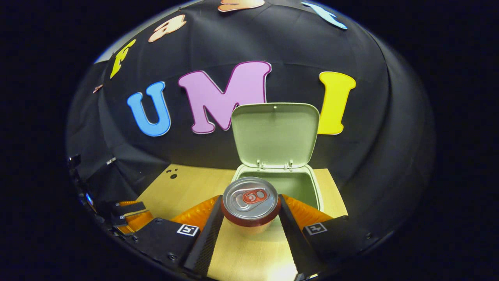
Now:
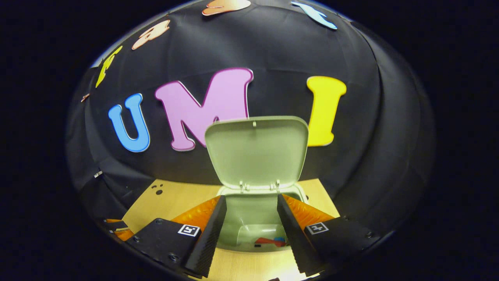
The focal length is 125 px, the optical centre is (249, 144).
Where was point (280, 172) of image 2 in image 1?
[293, 153]
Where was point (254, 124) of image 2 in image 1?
[274, 106]
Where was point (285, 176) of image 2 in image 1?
[298, 157]
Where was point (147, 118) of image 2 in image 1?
[169, 104]
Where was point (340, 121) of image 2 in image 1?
[350, 113]
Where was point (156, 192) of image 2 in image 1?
[171, 177]
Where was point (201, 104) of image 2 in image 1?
[223, 91]
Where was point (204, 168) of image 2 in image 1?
[221, 152]
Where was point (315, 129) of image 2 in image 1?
[326, 119]
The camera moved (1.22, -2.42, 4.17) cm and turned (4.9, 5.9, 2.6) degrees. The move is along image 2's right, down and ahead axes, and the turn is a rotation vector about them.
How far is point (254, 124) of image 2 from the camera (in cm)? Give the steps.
Same point in image 1: (274, 106)
Lens distortion: too large to triangulate
Depth by eye ≈ 19.9 cm
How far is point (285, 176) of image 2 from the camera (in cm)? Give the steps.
Same point in image 1: (298, 157)
Lens distortion: too large to triangulate
Depth by eye ≈ 26.8 cm
